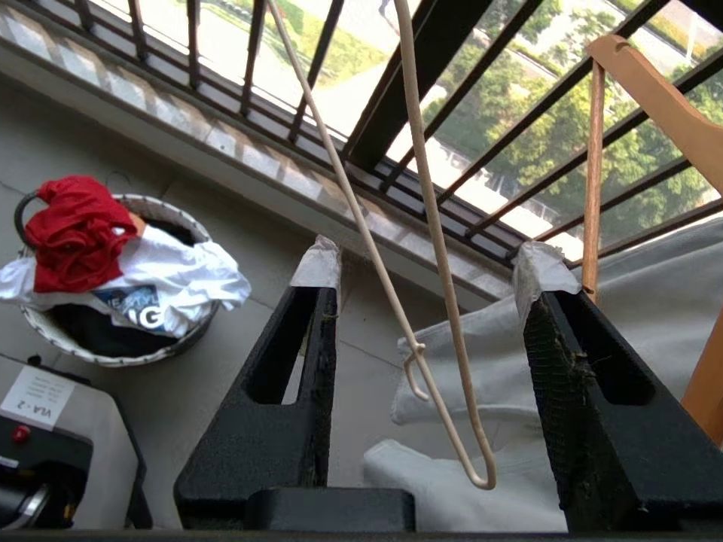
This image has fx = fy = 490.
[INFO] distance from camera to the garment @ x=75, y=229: 941 mm
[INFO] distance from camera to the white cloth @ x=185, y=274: 1027 mm
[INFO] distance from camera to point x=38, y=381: 1002 mm
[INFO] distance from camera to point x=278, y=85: 1141 mm
